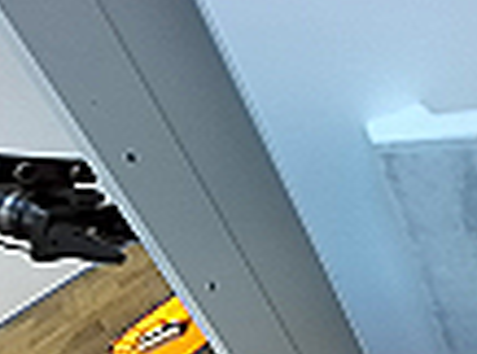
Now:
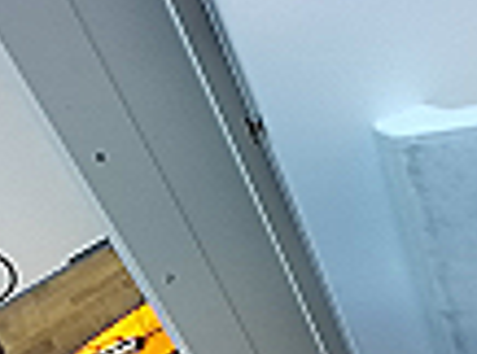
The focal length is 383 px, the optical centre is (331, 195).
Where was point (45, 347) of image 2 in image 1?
[95, 329]
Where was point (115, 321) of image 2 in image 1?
[160, 303]
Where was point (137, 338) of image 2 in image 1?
[180, 321]
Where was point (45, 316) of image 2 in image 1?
[95, 299]
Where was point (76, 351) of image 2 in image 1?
[124, 334]
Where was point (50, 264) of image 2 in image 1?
hidden
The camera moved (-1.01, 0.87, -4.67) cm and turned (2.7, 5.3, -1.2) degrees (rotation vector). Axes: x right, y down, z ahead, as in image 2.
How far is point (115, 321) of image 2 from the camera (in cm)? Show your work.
Same point in image 1: (160, 303)
Lens distortion: small
Without the rotation = (160, 303) rotated by (-2.7, -5.3, 1.2) degrees = (110, 324)
Shift in x = 110 − 115 = -5 px, too small to triangulate
Depth by eye ≈ 213.0 cm
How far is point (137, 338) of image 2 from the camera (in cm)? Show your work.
Same point in image 1: (180, 321)
Lens distortion: small
Without the rotation = (180, 321) rotated by (-2.7, -5.3, 1.2) degrees = (131, 344)
Shift in x = 131 − 137 = -6 px, too small to triangulate
Depth by eye ≈ 194.4 cm
